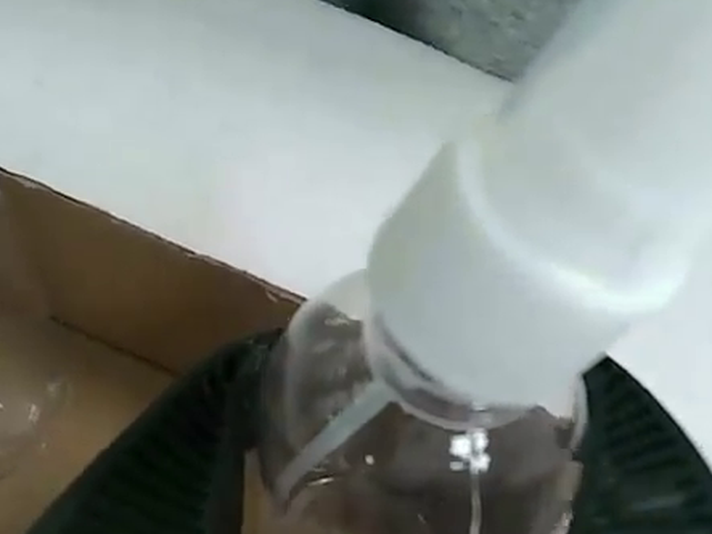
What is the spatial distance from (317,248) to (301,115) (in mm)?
45

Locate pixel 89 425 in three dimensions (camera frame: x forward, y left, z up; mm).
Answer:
(149, 55, -32)

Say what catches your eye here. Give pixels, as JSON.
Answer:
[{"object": "spray-topped bottle", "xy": [425, 472]}]

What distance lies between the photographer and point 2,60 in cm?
19.6

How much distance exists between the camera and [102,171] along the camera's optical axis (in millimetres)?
186

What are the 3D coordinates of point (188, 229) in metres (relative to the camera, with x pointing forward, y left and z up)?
(0.183, 0.042, 0.010)

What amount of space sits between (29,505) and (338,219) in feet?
0.324

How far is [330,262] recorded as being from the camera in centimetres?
18.6

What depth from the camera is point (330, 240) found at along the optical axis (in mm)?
190

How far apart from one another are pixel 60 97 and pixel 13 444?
0.314ft

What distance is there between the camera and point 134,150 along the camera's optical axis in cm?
19.1

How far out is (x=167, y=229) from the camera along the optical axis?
182 millimetres

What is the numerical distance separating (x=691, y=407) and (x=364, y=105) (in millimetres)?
122

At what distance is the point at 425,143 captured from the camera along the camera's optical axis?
212 millimetres

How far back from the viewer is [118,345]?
0.523 ft
